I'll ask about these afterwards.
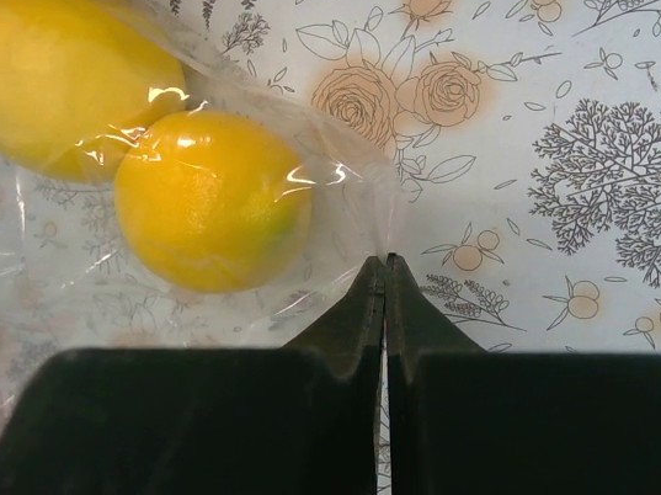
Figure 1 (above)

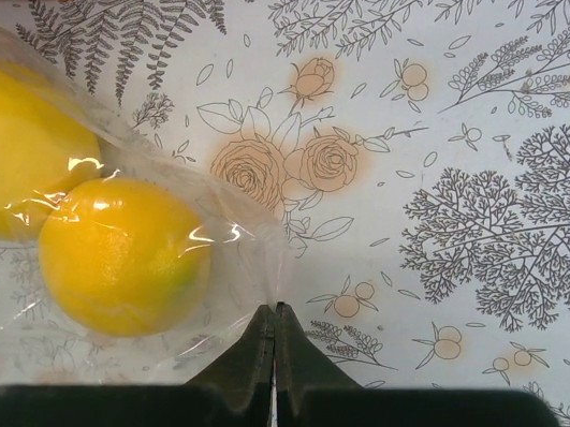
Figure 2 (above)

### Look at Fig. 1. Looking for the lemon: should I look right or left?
left

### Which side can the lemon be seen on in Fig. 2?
left

